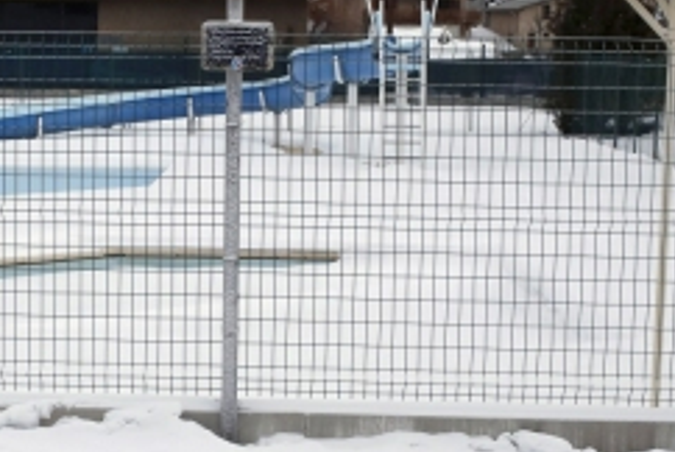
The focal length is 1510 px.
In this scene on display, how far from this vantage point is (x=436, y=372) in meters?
8.82

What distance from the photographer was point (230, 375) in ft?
22.6

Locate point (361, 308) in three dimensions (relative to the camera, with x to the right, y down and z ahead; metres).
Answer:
(0.16, 0.59, 10.87)

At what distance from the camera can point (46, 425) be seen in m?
6.93

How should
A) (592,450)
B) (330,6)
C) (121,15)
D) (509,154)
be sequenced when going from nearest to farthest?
(592,450), (509,154), (121,15), (330,6)

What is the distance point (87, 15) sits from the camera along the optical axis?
146ft

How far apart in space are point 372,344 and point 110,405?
285 cm

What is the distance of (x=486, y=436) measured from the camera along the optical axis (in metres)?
7.04

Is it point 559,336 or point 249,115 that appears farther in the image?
point 249,115

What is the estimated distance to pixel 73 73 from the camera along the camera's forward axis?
24.1 feet

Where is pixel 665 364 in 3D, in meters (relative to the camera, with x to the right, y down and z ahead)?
(2.04, 0.86, 9.77)

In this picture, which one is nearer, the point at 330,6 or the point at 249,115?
the point at 249,115

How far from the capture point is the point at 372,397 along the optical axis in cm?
786

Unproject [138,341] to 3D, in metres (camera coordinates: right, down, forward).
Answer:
(-1.22, 0.71, 9.19)

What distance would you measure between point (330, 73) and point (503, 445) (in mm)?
14470

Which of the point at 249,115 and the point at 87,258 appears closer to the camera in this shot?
the point at 87,258

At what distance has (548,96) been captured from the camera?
8795 mm

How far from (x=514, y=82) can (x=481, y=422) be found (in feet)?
8.13

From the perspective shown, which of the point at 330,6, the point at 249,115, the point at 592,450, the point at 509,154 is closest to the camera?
the point at 592,450

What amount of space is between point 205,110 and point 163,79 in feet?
9.75

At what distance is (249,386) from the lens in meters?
8.60

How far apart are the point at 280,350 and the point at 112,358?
112 centimetres

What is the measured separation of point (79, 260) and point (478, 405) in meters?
5.58
